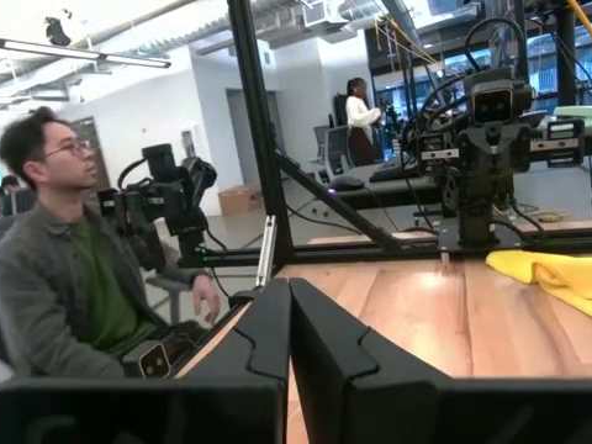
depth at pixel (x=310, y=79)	477.8 cm
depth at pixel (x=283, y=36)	455.2 cm
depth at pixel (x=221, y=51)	479.2 cm
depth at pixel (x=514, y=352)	43.8 cm
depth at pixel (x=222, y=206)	467.3 cm
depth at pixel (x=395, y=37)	455.1 cm
